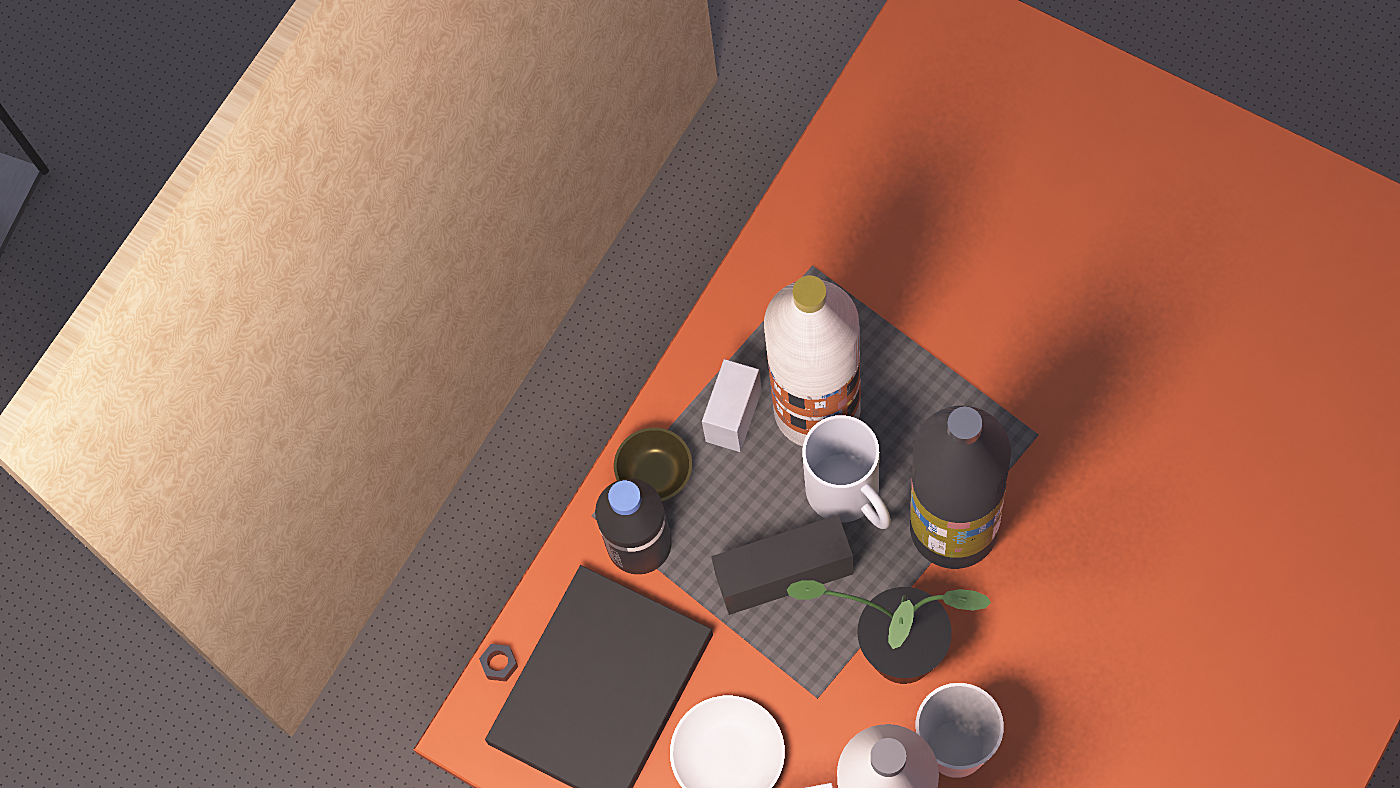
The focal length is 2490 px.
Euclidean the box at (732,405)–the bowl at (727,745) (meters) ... 0.33
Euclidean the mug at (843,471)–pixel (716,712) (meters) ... 0.28
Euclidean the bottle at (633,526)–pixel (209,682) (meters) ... 0.95
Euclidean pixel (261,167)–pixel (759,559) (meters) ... 0.60
